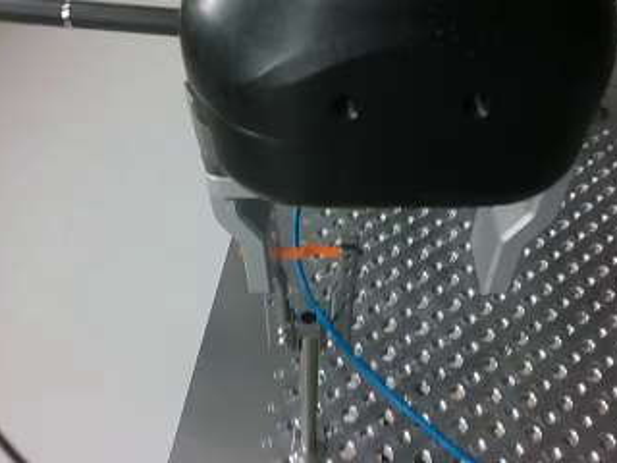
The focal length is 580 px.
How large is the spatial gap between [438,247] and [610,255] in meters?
0.118

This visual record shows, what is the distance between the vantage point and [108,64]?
23.60 inches

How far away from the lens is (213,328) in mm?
359

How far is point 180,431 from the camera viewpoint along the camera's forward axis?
0.316 m

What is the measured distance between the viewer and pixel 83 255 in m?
0.426

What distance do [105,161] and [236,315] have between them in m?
0.212

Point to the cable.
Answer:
[344, 352]

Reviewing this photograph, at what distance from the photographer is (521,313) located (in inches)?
14.50

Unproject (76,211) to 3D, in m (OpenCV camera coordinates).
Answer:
(-0.177, -0.015, 0.457)

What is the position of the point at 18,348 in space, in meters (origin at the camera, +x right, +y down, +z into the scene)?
(-0.181, 0.073, 0.374)

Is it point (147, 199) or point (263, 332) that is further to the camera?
point (147, 199)

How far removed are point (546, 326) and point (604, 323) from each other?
37 millimetres

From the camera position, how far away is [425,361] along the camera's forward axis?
0.347 meters

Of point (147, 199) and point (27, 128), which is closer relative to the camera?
point (147, 199)

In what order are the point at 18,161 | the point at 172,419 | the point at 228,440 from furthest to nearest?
the point at 18,161, the point at 172,419, the point at 228,440

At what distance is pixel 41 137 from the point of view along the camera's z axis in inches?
20.39

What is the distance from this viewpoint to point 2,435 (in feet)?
1.069

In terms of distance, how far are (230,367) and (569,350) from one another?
20.4cm
